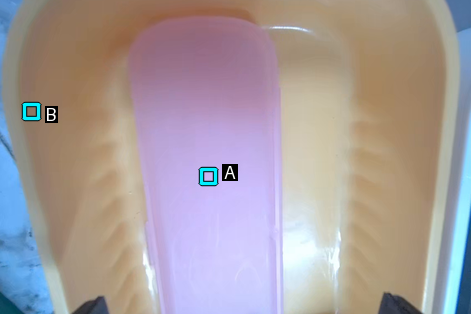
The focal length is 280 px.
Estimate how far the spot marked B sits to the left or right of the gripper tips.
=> 0.075m left
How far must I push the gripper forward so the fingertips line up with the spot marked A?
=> 0.065m
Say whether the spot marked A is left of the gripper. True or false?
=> true
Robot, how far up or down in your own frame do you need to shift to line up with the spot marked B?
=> 0.056m up
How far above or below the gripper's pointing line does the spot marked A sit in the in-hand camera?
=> 0.011m up
